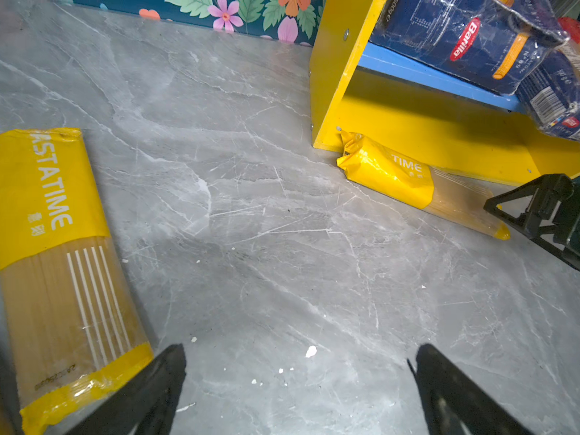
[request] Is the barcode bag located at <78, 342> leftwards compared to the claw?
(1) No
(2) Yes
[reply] (2) Yes
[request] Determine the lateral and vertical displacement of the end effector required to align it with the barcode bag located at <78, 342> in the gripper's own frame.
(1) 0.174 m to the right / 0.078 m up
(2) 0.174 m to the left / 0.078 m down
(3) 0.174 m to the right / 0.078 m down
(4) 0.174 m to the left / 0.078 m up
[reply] (2) 0.174 m to the left / 0.078 m down
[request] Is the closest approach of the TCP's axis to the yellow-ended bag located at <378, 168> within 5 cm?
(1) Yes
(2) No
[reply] (2) No
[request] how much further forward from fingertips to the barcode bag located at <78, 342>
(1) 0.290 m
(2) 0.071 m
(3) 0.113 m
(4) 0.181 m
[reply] (2) 0.071 m
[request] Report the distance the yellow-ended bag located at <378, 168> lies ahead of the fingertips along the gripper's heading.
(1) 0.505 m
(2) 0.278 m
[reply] (2) 0.278 m
